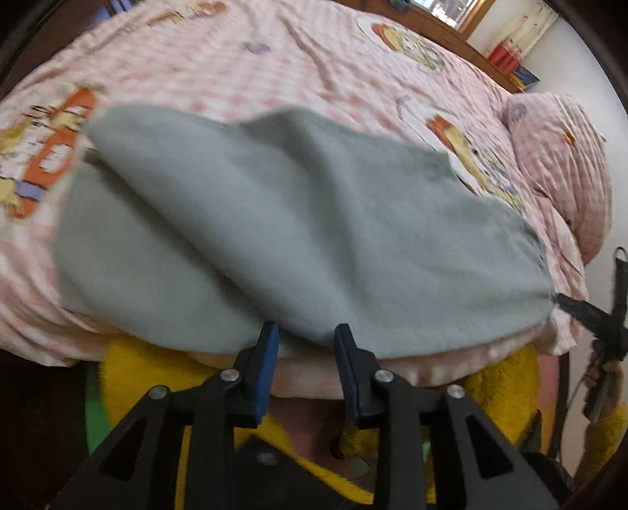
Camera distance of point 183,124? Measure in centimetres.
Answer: 14 cm
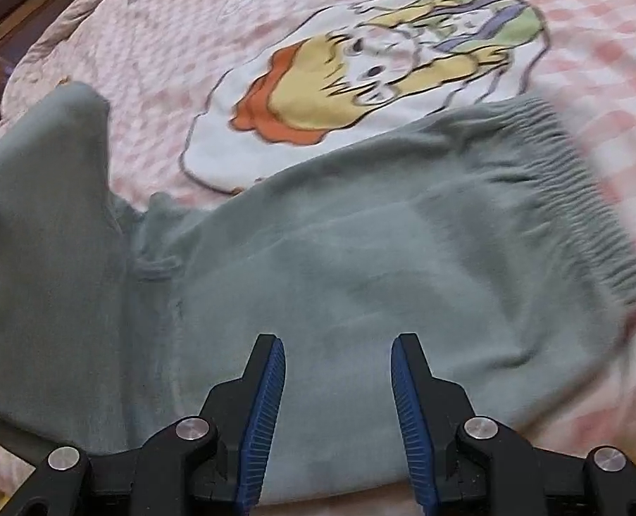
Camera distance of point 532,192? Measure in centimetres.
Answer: 17 cm
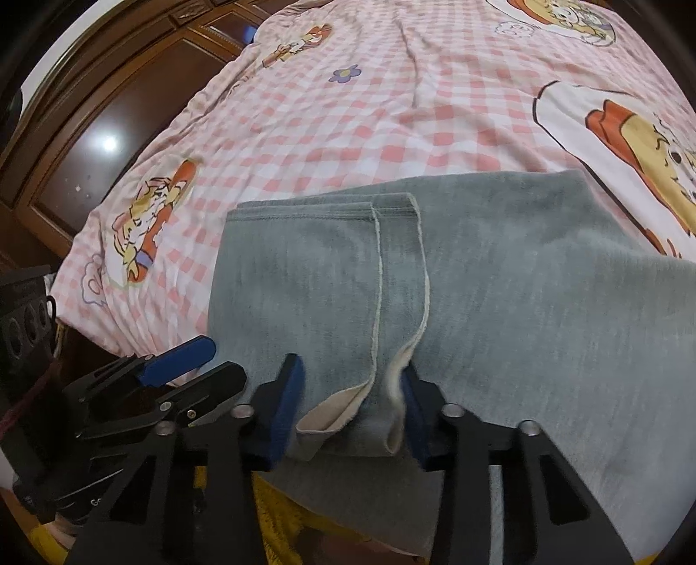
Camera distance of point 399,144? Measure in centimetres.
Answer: 19 cm
